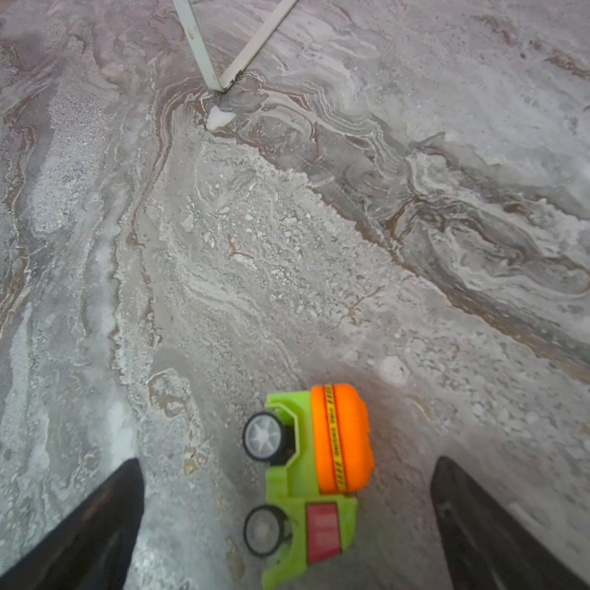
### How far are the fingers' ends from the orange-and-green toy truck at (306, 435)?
Close to 1.3 cm.

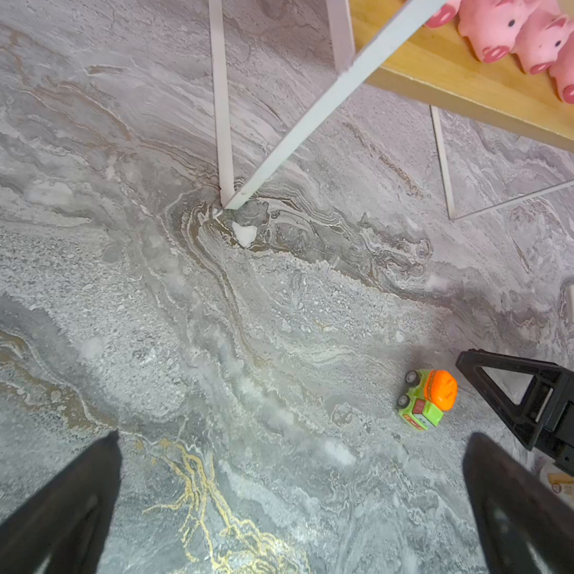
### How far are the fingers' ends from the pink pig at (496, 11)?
Close to 20.2 cm.

